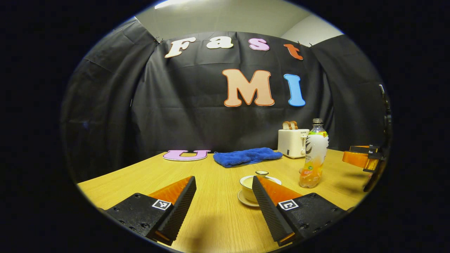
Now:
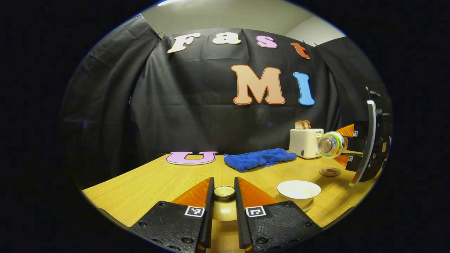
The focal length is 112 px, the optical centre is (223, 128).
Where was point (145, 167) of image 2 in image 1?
[144, 162]
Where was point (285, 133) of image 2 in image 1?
[275, 133]
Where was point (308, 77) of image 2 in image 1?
[299, 79]
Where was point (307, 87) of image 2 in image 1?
[298, 88]
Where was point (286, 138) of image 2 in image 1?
[275, 138]
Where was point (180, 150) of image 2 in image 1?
[177, 148]
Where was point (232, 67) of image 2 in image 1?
[223, 72]
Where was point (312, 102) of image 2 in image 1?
[302, 102]
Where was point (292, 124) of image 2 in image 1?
[281, 124]
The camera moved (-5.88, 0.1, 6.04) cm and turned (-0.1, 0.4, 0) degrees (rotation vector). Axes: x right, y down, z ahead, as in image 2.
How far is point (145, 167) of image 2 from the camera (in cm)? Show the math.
In image 1: (144, 162)
Lens distortion: too large to triangulate
Estimated depth ≈ 37.3 cm
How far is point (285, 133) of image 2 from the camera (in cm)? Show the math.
In image 1: (275, 133)
Lens distortion: too large to triangulate
Estimated depth ≈ 67.2 cm
